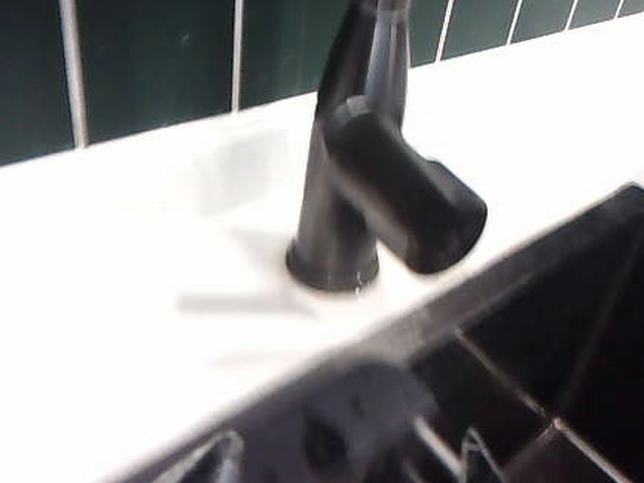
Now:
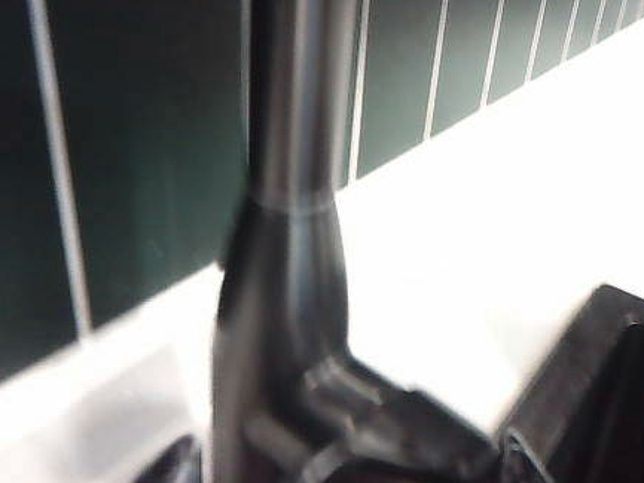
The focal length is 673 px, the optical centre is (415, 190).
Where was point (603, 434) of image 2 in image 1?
[606, 306]
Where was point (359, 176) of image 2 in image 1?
[444, 57]
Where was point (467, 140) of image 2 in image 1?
[545, 52]
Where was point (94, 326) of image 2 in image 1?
[242, 105]
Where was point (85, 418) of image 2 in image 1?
[227, 159]
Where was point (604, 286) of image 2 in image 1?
[632, 186]
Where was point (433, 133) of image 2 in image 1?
[515, 40]
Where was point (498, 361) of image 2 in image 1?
[524, 215]
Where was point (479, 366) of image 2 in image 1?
[508, 214]
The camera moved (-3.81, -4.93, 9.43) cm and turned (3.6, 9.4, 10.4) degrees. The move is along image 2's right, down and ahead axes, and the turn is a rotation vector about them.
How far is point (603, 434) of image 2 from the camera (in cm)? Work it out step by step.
Match in image 1: (606, 306)
Lens distortion: small
Without the rotation = (606, 306) rotated by (-3.6, -9.4, -10.4) degrees = (514, 319)
Disparity in y = 319 − 434 = -115 px
Pixels from centre = 319 − 190 = 129 px
Depth = (focal length × move down − pixels from centre × move ahead) ÷ disparity = (673 × (-4.93) − 129 × 9.43) ÷ (-115) = (-3317.89 − 1216.47) ÷ (-115) = -4534.36 ÷ (-115) = 39.4 cm
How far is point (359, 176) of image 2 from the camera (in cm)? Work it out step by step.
Match in image 1: (444, 57)
Lens distortion: small
Without the rotation = (444, 57) rotated by (-3.6, -9.4, -10.4) degrees = (313, 106)
Disparity in y = 106 − 176 = -70 px
Pixels from centre = 106 − 190 = -84 px
Depth = (focal length × move down − pixels from centre × move ahead) ÷ disparity = (673 × (-4.93) − (-84) × 9.43) ÷ (-70) = (-3317.89 − (-792.12)) ÷ (-70) = -2525.77 ÷ (-70) = 36.1 cm
